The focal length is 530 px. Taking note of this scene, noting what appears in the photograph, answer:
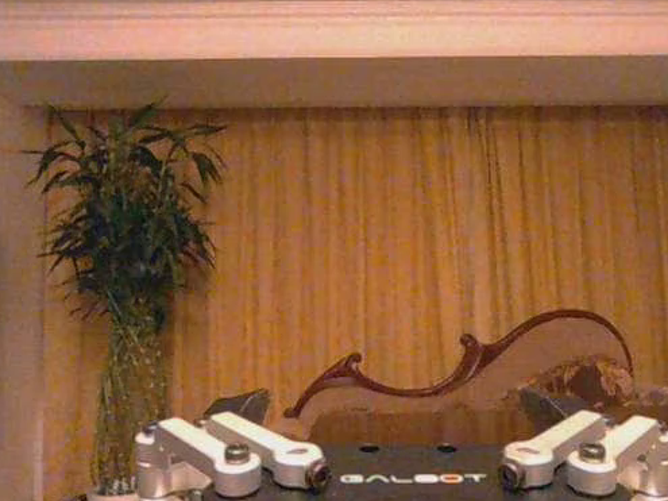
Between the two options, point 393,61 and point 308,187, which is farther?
point 308,187

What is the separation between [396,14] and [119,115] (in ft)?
5.660

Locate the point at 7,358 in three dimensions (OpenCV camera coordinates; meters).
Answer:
(-1.692, 0.564, 2.830)

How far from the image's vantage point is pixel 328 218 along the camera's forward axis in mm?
3188

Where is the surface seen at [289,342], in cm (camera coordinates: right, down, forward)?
(-25.7, 53.7, 310.5)

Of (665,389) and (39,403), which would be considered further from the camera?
(39,403)

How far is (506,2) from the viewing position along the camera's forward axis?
2.434 meters

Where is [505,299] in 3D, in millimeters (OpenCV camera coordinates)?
(1018, 288, 3086)

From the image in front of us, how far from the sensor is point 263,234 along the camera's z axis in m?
3.186

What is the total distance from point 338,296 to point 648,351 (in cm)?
189.7

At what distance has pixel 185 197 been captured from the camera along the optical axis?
322.0 cm

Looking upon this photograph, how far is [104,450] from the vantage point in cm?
241.6

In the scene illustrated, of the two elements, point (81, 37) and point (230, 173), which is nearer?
point (81, 37)

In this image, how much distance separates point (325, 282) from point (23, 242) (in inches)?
65.69

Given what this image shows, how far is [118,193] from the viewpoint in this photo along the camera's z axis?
2.443 meters

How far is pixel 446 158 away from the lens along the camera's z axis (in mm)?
3212

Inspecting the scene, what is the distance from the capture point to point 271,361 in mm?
3095

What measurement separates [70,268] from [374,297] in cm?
173.9

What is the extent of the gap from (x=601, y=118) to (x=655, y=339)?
1404mm

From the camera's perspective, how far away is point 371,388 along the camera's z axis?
98.84 inches

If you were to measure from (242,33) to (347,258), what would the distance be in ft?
4.351
